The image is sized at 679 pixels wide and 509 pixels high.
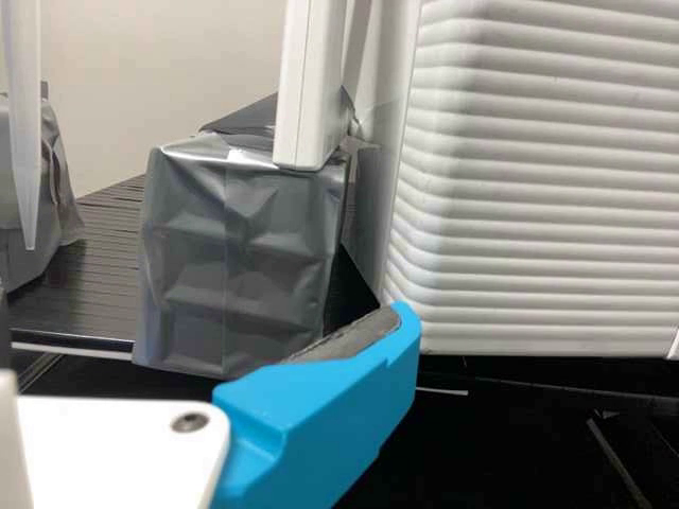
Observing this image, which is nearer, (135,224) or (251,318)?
(251,318)

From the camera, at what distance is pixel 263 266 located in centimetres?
20.8

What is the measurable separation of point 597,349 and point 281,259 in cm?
14.5

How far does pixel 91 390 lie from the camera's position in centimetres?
25.2

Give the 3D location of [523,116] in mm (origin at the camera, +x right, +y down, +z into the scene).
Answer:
(66, -50, 168)

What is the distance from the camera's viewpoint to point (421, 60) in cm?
18.1

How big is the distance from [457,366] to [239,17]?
2.608 feet

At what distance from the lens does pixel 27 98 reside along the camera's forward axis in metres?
0.20

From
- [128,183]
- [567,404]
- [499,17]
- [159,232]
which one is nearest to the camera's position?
[499,17]

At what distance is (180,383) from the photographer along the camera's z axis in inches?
9.91

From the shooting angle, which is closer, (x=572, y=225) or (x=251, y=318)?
(x=572, y=225)

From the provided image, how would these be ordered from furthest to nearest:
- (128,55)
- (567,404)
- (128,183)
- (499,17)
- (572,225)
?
(128,55) → (128,183) → (567,404) → (572,225) → (499,17)

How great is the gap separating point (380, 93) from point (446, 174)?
86mm

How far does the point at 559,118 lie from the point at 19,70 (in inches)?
8.43

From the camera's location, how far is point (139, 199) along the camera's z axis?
20.77 inches

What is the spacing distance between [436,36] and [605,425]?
27.0 centimetres

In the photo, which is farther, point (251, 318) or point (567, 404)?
point (567, 404)

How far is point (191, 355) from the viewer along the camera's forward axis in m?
0.23

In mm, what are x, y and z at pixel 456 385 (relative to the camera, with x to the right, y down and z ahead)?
(66, 73, 260)

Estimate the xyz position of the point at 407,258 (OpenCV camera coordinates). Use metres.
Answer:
(0.029, 0.001, 0.192)

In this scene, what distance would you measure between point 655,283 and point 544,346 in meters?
0.05

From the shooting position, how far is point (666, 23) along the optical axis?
0.16 m

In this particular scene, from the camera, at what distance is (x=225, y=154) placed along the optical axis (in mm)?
197
